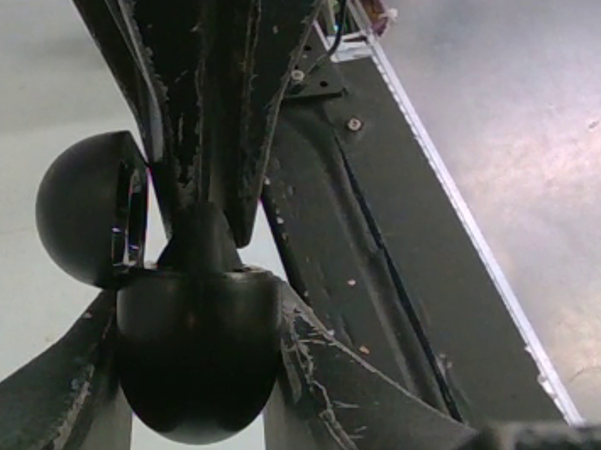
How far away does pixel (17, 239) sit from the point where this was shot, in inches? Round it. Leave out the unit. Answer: 17
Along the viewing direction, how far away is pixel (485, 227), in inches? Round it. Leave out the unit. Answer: 19
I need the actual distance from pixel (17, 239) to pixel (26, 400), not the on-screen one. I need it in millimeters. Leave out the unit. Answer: 375
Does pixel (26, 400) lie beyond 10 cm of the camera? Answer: No.
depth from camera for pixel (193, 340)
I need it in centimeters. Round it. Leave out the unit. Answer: 10
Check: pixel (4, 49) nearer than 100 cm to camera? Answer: Yes.
